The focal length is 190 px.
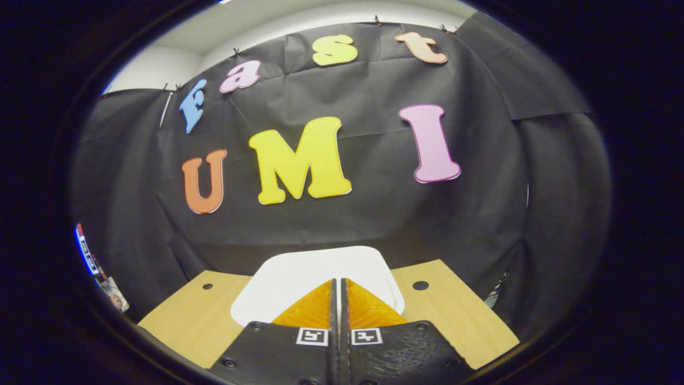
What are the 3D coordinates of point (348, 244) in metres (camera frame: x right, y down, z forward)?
(0.022, 0.206, 0.613)

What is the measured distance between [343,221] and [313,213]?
11.0 cm

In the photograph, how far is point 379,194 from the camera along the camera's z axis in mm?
581

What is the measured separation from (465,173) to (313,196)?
55.2cm

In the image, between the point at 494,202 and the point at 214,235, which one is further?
the point at 214,235

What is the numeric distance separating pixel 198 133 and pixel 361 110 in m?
0.773

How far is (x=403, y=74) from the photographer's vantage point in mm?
523

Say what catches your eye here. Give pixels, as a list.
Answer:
- white lid [293,280]

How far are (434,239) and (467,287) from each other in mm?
254

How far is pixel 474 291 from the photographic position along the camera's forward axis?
564 mm

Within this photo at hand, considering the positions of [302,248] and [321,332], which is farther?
[302,248]

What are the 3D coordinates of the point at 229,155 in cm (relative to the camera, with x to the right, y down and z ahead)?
(-46.1, -17.7, 63.2)

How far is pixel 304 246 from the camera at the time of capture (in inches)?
24.99

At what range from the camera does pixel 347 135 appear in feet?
1.907

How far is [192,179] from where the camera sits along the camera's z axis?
649 mm

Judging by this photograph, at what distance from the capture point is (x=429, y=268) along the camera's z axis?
0.592m

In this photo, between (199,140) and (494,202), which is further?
(199,140)

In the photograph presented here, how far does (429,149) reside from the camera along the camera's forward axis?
1.713ft
